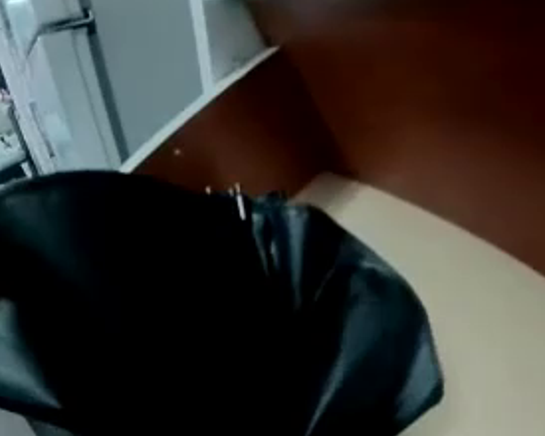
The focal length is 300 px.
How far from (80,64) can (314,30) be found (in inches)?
10.20

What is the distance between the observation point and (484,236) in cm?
16.4

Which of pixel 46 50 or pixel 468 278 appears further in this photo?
pixel 46 50

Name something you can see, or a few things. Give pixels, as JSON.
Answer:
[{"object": "black folded umbrella", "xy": [177, 369]}, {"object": "open drawer", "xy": [534, 351]}]

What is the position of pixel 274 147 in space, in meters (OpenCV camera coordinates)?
(0.002, -0.045, 0.198)

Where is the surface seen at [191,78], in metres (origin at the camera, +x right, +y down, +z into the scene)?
(-0.097, -0.182, 0.375)

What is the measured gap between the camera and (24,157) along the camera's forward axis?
1022 millimetres

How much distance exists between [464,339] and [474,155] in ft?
0.299

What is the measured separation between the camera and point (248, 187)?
195 millimetres

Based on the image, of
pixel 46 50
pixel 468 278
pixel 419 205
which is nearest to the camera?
pixel 468 278

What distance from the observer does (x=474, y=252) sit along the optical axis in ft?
0.530

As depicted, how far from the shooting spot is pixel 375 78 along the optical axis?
15.6cm

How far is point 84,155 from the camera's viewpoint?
309mm

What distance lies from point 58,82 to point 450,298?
381 millimetres

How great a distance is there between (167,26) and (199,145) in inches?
10.44

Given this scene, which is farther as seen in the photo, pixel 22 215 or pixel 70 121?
pixel 70 121

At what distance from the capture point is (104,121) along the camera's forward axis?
0.317 m

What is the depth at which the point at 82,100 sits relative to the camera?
290 mm
